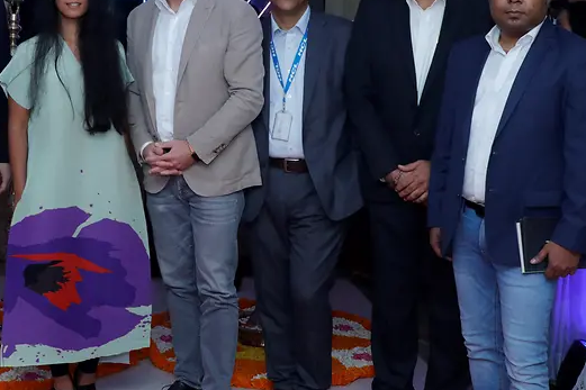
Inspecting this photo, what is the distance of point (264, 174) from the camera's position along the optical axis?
134 inches

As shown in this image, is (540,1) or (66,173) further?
(66,173)

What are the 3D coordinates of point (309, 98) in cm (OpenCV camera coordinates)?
(6, -34, 333)

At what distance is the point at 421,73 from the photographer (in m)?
3.23

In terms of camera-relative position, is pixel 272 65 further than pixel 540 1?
Yes

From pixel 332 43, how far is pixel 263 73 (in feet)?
0.86

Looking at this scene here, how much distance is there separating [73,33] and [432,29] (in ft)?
4.00

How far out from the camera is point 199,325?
3.57 m

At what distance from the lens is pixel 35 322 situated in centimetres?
339

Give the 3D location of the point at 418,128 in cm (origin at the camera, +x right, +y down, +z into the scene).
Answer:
(42, -22, 323)

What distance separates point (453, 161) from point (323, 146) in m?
0.56

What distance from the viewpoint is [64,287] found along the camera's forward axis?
134 inches

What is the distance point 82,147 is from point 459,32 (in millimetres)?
1340

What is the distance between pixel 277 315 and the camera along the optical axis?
357 cm

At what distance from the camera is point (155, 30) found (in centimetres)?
330

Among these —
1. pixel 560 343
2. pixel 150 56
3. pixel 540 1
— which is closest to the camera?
pixel 540 1

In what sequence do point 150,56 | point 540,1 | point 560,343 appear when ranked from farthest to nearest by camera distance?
point 560,343 > point 150,56 > point 540,1

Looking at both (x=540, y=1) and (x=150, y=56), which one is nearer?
(x=540, y=1)

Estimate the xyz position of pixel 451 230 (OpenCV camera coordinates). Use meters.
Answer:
(0.48, 0.11, 2.96)

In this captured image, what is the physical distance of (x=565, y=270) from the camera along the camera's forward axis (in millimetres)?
2753

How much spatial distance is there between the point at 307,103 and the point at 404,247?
1.96ft

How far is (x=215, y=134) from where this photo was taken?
318 centimetres

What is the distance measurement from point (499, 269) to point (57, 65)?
1595 mm
